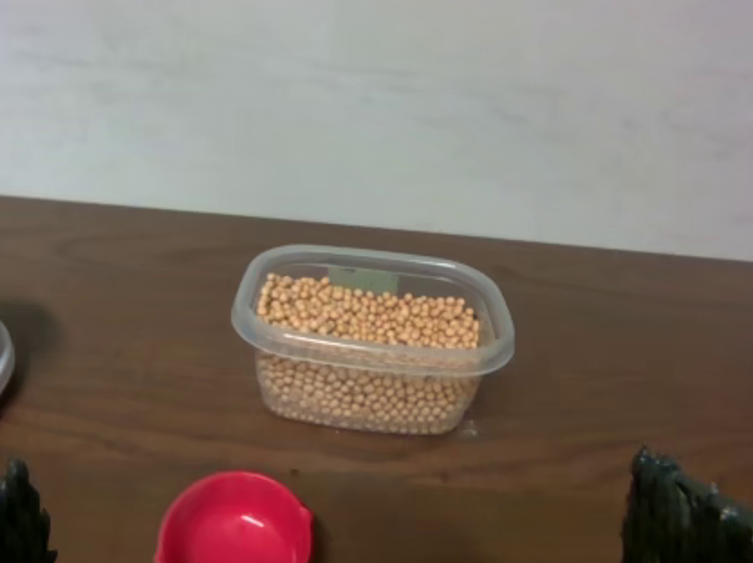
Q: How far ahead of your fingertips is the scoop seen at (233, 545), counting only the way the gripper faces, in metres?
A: Approx. 0.125 metres
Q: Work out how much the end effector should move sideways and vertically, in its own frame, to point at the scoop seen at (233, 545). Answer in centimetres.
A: 4.1 centimetres to the left and 13.3 centimetres down
